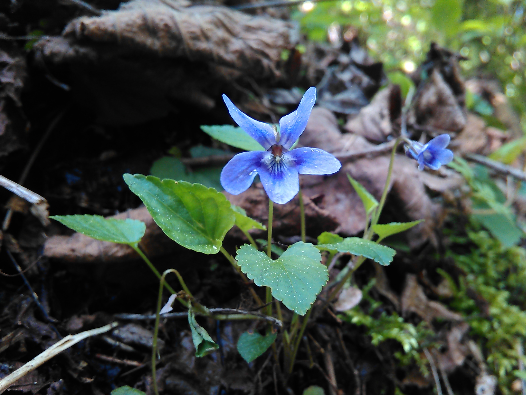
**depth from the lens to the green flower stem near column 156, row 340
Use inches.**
About 3.3 inches

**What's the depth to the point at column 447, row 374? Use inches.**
About 4.3 inches

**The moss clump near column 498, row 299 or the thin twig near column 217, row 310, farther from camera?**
The moss clump

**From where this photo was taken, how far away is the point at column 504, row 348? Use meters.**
About 0.120 meters

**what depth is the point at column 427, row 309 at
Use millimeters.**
About 119 millimeters

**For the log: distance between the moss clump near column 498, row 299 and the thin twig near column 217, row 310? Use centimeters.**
About 9.1 centimeters

